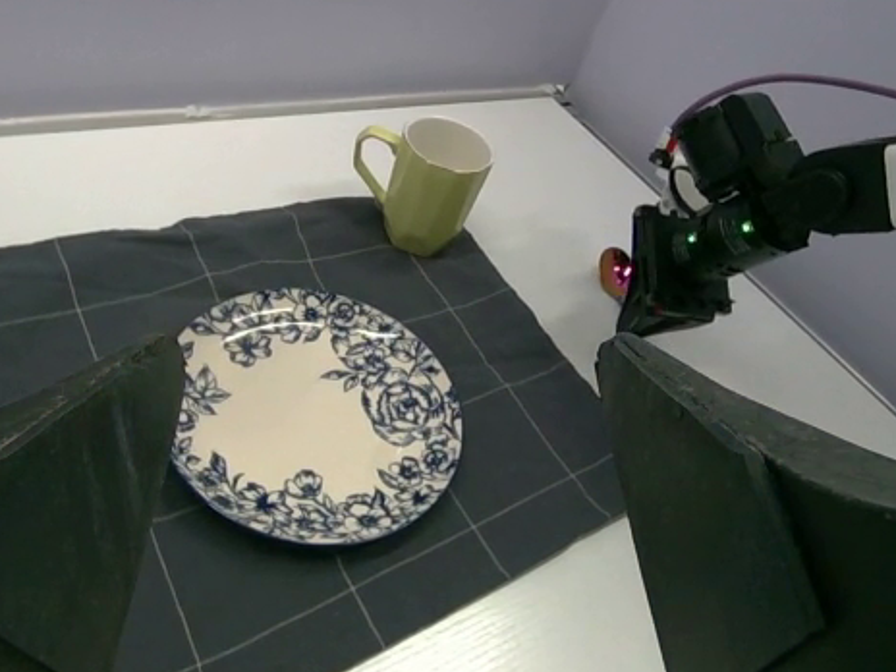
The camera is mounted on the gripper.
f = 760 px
Prompt: Find the true width of the yellow-green mug. [centimeters]
Response: 10.7

Prompt: What depth would a depth sensor at the camera report for the plate, in centimeters?
Response: 52.4

